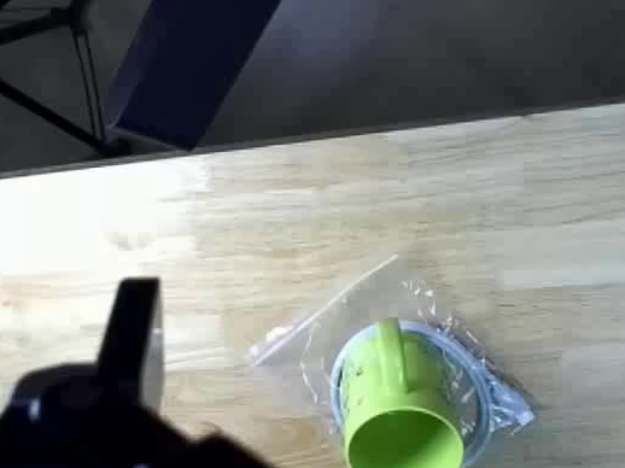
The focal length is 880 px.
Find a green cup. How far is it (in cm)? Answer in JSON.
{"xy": [403, 439], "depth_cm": 70.4}
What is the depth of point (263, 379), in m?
0.761
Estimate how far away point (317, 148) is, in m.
0.691
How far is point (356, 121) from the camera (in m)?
1.400
